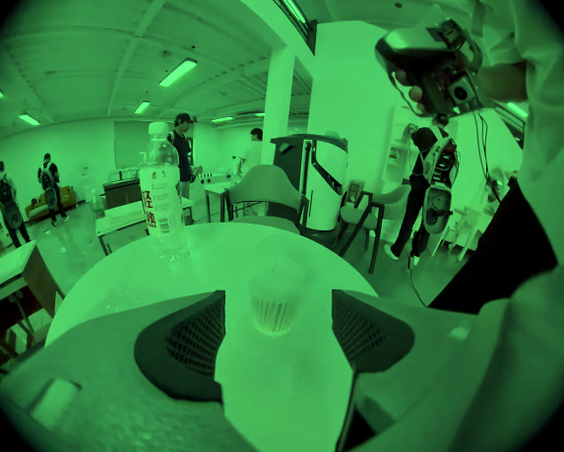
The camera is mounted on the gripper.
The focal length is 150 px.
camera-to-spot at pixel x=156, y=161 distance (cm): 17
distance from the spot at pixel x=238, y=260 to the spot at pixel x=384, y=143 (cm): 262
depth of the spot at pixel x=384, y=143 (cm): 181
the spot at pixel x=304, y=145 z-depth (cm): 116
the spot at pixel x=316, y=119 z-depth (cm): 226
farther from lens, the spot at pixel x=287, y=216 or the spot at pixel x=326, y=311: spot at pixel x=287, y=216
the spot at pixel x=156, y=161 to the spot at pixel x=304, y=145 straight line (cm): 122
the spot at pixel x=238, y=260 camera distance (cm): 26
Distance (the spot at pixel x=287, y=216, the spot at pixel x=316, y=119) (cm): 206
